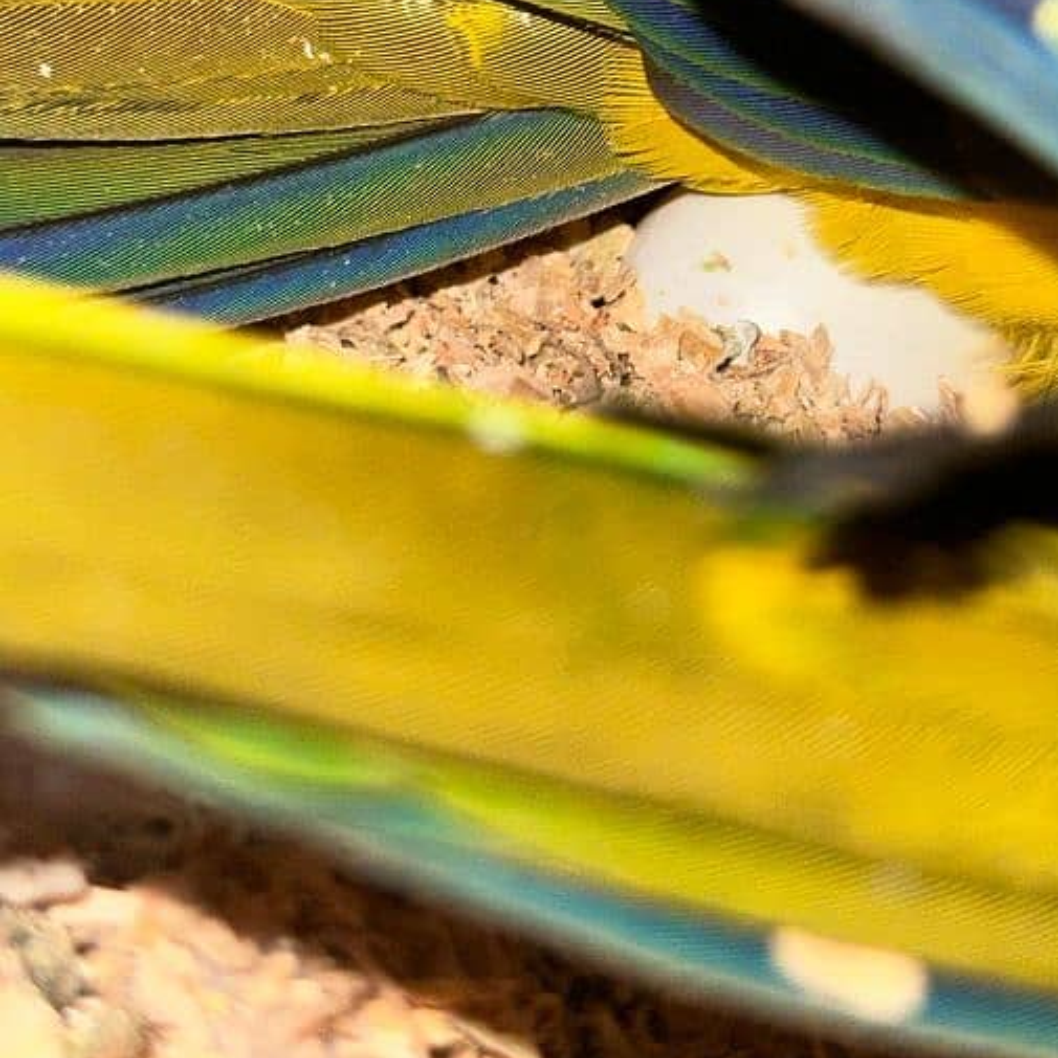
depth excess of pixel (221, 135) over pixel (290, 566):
2.4 inches
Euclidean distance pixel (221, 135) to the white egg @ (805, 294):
1.5 inches
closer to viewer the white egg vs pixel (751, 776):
Pixel (751, 776)
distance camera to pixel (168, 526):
4.7 inches
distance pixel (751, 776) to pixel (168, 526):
1.1 inches
